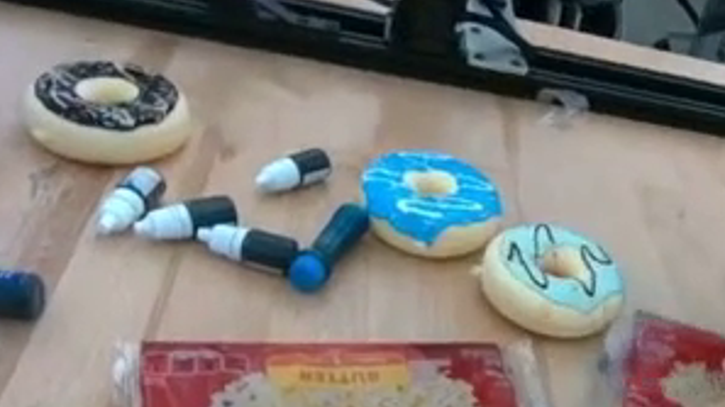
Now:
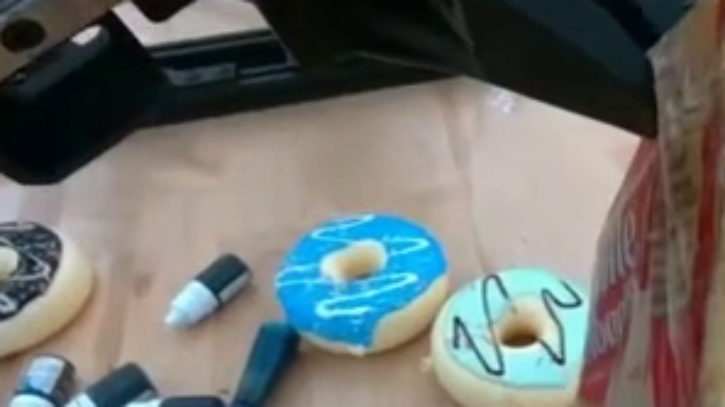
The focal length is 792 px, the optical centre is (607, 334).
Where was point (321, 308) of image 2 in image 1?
[401, 203]
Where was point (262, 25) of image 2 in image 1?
[367, 7]
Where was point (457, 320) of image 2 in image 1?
[513, 244]
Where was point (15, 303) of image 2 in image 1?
[134, 121]
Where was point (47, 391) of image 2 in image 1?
[144, 193]
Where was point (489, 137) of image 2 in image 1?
[535, 144]
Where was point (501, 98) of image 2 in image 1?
[550, 122]
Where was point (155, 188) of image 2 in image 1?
[247, 91]
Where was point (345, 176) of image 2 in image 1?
[414, 134]
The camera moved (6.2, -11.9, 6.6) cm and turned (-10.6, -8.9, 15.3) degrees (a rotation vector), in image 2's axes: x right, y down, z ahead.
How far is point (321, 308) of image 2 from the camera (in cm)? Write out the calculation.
In image 1: (401, 203)
Lens distortion: small
With the camera's turn undone = (401, 203) rotated by (10.6, 8.9, -15.3) degrees = (474, 99)
Parallax in y = 99 - 308 = -209 px
Pixels from centre = 99 - 334 = -235 px
Depth = (focal length * move down - pixels from centre * move ahead) / parallax = (792 * (-11.9) - (-235) * 6.6) / (-209) = (-9424.8 - (-1551)) / (-209) = -7873.8 / (-209) = 37.7 cm
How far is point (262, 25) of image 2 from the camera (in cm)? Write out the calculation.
In image 1: (367, 7)
Lens distortion: small
With the camera's turn undone = (367, 7) rotated by (10.6, 8.9, -15.3) degrees = (380, -94)
Parallax in y = -94 - 25 = -119 px
Pixels from centre = -94 - 334 = -428 px
Depth = (focal length * move down - pixels from centre * move ahead) / parallax = (792 * (-11.9) - (-428) * 6.6) / (-119) = (-9424.8 - (-2824.8)) / (-119) = -6600 / (-119) = 55.5 cm
